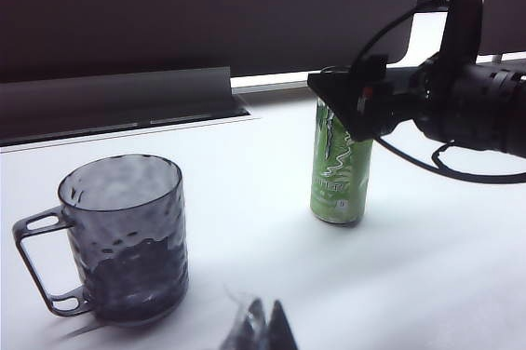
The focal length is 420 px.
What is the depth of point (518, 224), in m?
0.428
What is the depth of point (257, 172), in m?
0.500
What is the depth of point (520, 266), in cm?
37.1
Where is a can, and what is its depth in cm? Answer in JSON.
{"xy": [342, 158], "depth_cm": 38.0}
